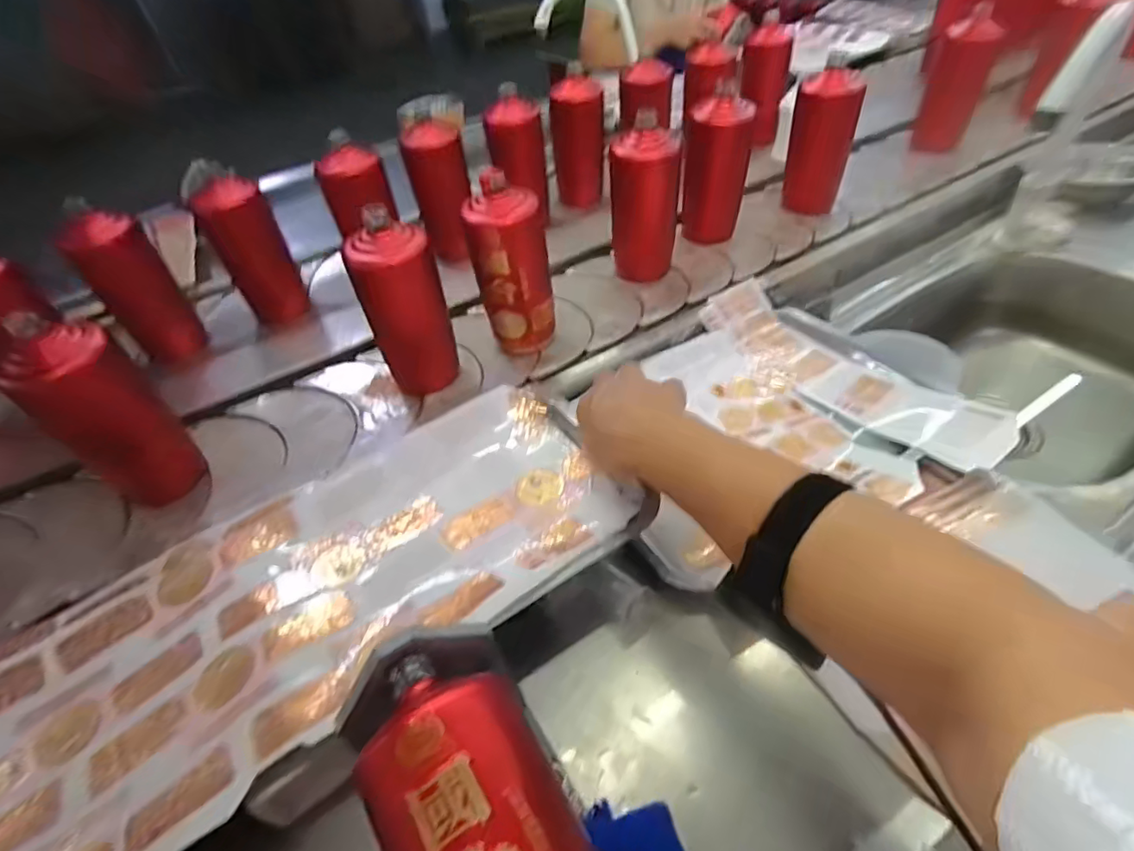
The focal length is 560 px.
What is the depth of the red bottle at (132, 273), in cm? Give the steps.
Edges: (69, 200), (196, 359)
Real size ~ 25.0 cm
Size in pixels = sqrt((196 - 69)**2 + (359 - 200)**2) = 203 px
Distance = focal length * real size / size in pixels = 560 * 25.0 / 203 = 69.0 cm
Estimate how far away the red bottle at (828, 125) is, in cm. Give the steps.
Edges: (837, 54), (796, 214)
Real size ~ 23.6 cm
Size in pixels = sqrt((837 - 796)**2 + (214 - 54)**2) = 165 px
Distance = focal length * real size / size in pixels = 560 * 23.6 / 165 = 80.1 cm
